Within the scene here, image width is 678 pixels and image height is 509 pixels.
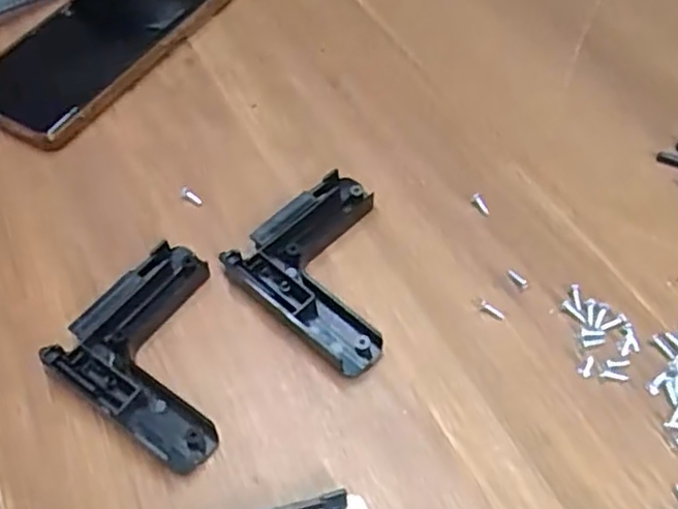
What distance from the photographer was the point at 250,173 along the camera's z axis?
34.9cm

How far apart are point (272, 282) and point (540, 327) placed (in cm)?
11.0

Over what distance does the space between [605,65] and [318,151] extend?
164 mm

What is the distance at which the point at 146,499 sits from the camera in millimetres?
252

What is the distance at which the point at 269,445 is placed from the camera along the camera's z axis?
0.863 ft

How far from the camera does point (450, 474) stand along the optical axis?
0.834 feet

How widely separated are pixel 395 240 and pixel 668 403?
12.6 cm

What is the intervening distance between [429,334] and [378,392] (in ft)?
0.109

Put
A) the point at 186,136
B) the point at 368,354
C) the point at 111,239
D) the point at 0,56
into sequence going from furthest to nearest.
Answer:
1. the point at 0,56
2. the point at 186,136
3. the point at 111,239
4. the point at 368,354

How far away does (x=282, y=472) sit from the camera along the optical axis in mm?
257

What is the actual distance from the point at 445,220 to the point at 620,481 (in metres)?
0.130

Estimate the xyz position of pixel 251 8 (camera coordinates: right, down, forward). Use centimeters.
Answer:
(-5.1, -14.4, 41.9)

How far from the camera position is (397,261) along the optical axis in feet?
1.015

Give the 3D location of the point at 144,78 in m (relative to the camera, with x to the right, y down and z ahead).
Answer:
(-0.105, -0.095, 0.384)

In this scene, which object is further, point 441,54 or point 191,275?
point 441,54

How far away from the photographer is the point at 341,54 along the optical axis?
395 millimetres

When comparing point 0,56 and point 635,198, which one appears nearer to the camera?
point 635,198

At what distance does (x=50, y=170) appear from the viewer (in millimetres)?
348

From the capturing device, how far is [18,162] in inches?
13.99

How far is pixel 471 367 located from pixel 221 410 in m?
0.098

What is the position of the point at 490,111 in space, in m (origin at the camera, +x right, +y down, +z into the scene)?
(0.079, -0.074, 0.370)

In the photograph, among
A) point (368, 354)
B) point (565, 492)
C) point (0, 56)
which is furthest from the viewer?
point (0, 56)

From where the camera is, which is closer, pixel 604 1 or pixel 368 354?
pixel 368 354
